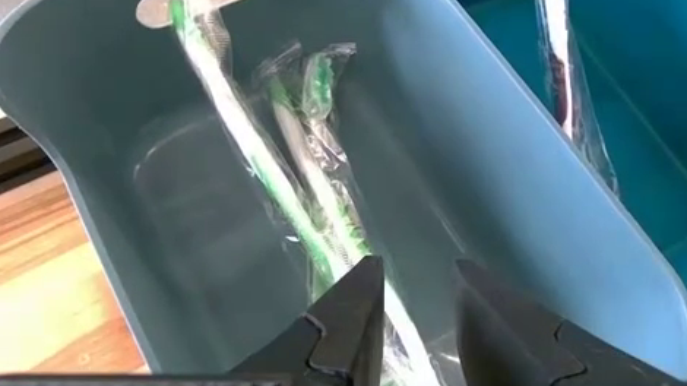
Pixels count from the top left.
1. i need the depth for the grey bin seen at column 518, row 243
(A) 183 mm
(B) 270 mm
A
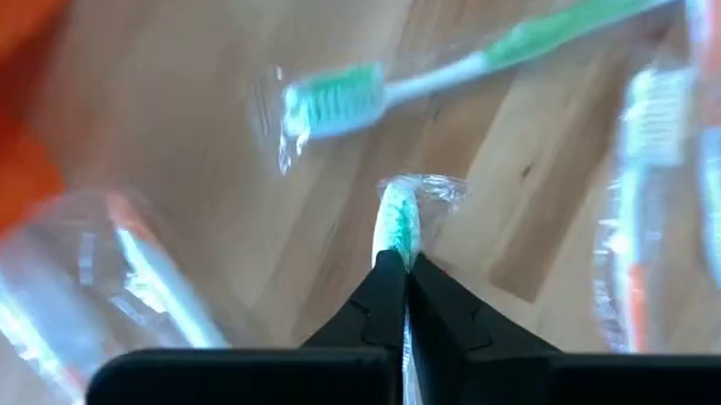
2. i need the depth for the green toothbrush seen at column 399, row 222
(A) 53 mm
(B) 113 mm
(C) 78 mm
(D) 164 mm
B
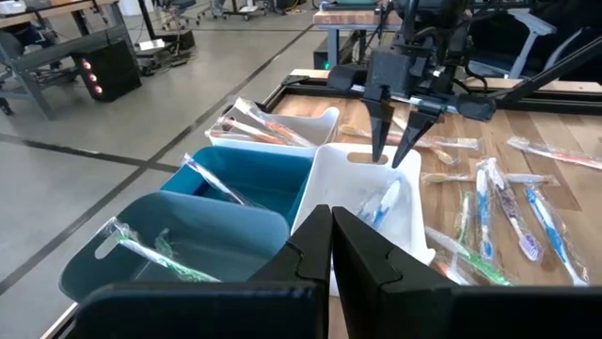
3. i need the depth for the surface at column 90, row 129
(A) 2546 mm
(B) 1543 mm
A
